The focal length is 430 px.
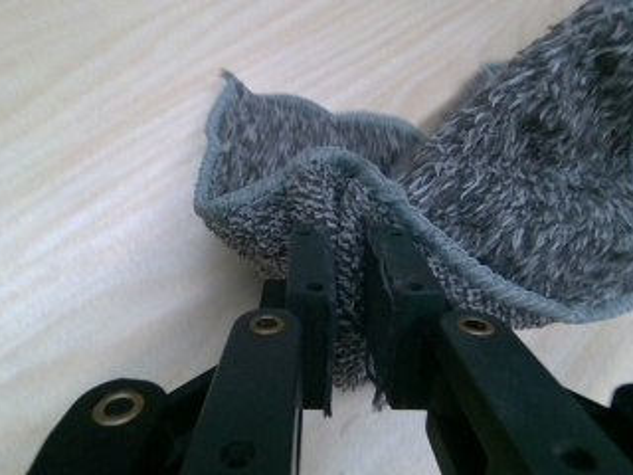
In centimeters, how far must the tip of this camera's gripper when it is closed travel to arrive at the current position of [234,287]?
5.8

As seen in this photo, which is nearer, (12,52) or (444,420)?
(444,420)

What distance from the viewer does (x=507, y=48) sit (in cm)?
25.1

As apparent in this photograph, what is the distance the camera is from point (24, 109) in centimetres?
17.0

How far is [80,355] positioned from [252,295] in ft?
0.19

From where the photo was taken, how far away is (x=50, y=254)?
148 mm

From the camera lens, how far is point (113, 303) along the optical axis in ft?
0.48

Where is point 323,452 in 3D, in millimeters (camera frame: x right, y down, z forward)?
(2, 70, 139)

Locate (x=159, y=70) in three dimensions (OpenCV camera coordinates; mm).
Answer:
(-71, -76, 192)

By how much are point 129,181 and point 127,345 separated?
64 millimetres

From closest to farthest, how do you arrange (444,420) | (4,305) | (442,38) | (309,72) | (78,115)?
(444,420), (4,305), (78,115), (309,72), (442,38)

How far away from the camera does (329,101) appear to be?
0.20 metres

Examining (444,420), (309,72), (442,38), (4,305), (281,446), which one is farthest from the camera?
(442,38)

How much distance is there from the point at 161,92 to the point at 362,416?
156 mm

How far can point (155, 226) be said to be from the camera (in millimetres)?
161

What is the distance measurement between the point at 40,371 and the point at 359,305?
4.04 inches

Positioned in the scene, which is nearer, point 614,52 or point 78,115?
point 614,52

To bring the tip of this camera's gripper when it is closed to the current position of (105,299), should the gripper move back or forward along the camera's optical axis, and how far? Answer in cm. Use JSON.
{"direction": "forward", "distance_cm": 3.2}

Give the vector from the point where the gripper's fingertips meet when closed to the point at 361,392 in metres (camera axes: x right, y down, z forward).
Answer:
(0.008, 0.047, 0.036)

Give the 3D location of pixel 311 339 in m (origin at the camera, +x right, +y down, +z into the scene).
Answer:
(-0.001, 0.019, 0.082)

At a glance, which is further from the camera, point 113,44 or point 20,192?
point 113,44

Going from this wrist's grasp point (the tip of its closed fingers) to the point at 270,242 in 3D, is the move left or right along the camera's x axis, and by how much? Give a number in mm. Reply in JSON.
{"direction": "left", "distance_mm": 22}

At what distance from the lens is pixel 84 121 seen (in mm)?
173

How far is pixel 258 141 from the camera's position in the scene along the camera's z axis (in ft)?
0.60

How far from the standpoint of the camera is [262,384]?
6.0 centimetres

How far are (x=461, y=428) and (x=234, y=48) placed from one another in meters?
0.20

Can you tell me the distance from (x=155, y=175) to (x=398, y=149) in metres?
0.11
